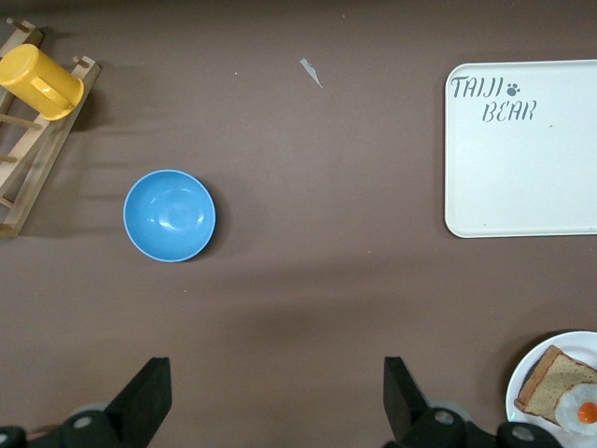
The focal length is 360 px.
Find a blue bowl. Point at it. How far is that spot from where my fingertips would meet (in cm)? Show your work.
Where the fingertips would meet: pixel (278, 364), depth ~ 16.4 cm
Blue bowl: pixel (169, 216), depth ~ 56.0 cm
Ahead = object depth - fingertip depth = 56.0 - 16.4 = 39.6 cm
Right of the fingertips ~ -19.5 cm
Down from the fingertips ~ -8.1 cm
Distance = sqrt(ahead**2 + right**2 + down**2) = sqrt(39.6**2 + (-19.5)**2 + (-8.1)**2) = 44.9 cm
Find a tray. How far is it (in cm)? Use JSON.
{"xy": [522, 149], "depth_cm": 55.5}
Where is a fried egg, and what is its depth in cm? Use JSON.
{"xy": [578, 410], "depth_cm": 54.9}
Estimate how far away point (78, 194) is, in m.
0.57
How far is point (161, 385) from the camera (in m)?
0.14
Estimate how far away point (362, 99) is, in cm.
55.3
